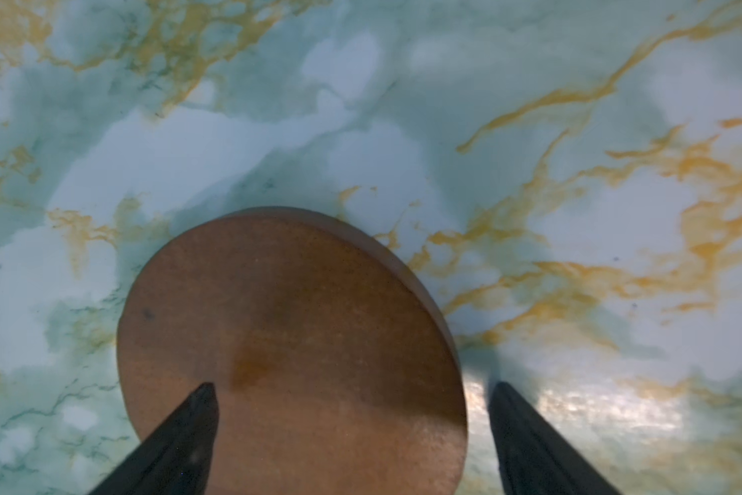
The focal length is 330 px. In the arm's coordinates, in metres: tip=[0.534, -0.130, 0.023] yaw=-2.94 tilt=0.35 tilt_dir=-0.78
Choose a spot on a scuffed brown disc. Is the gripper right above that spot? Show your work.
Scuffed brown disc: at (282, 313)
Going straight down, the gripper lands at: (347, 402)
Error right in the image ≈ -0.018 m
Error up in the image ≈ 0.024 m
Image right, in the arm's axes = (cos(yaw), sin(yaw)) = (cos(-2.94), sin(-2.94)) = (-0.980, -0.200)
Image up, in the arm's axes = (-sin(yaw), cos(yaw)) = (0.200, -0.980)
Move = error right · image right + error up · image up = -0.018 · (-0.980, -0.200) + 0.024 · (0.200, -0.980) = (0.022, -0.020) m
Goal = tip + move = (0.534, -0.130) + (0.022, -0.020) = (0.556, -0.150) m
Distance to move = √(0.022² + (-0.020)²) = 0.030 m
Lined up (within 0.02 m)? 0.030 ≥ 0.02, so no
